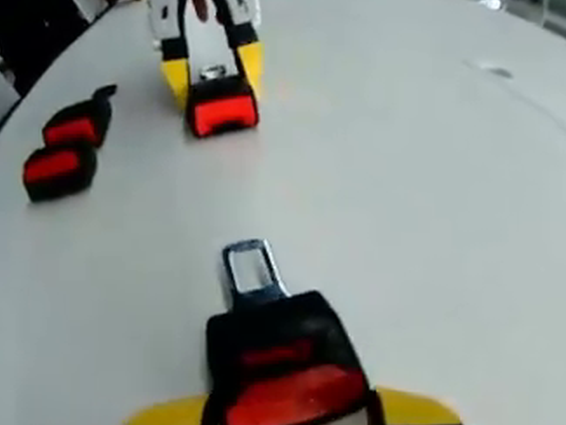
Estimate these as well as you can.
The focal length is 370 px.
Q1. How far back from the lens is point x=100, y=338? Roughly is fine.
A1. Roughly 15 cm

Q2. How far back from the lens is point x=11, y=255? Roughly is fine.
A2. Roughly 19 cm

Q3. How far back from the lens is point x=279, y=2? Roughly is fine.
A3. Roughly 73 cm

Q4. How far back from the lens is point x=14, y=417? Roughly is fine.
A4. Roughly 11 cm

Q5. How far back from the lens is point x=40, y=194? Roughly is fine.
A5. Roughly 21 cm

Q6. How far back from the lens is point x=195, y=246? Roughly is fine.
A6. Roughly 19 cm

